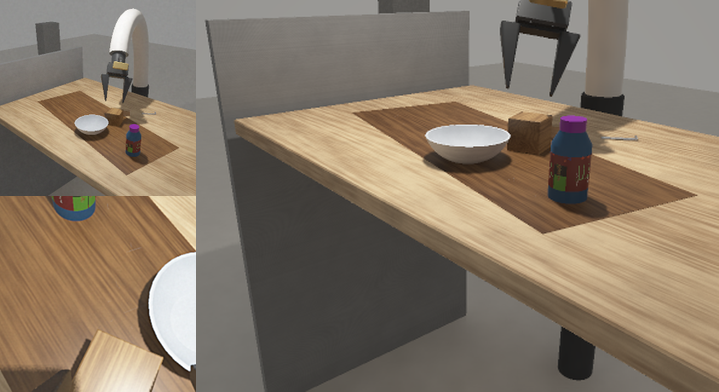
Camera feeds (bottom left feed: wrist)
- Which one is closer up, the block seen at (115, 380) or the spot at (116, 317)?
- Looks like the block seen at (115, 380).
- Which one is closer up, the spot at (195, 199) or the spot at (103, 368)?
- Looks like the spot at (103, 368).
- Which one is closer up, the spot at (3, 313) or the spot at (109, 243)?
- Looks like the spot at (3, 313).
- Depth of the spot at (66, 318) from the viewer?
- 22.2 cm, roughly.
- So how far away from us is the spot at (66, 262) in this picture?
- 24.9 cm from the camera.
- what is distance between the block seen at (115, 380) and the spot at (66, 318)
- Around 8.9 cm.
